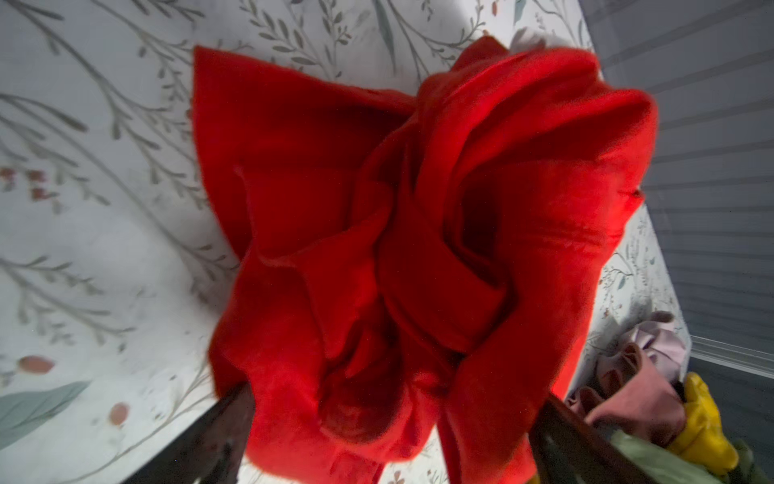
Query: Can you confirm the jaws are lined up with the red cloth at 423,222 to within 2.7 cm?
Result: No.
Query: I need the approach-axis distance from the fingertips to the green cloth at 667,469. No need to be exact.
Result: 7 cm.
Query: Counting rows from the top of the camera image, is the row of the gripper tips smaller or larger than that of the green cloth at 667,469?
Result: Smaller.
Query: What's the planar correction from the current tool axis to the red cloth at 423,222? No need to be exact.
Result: Right 1 cm / up 5 cm.
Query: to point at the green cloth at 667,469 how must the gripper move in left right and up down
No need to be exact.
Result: Right 26 cm / down 20 cm.
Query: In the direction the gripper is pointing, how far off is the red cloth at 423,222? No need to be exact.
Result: 2 cm.
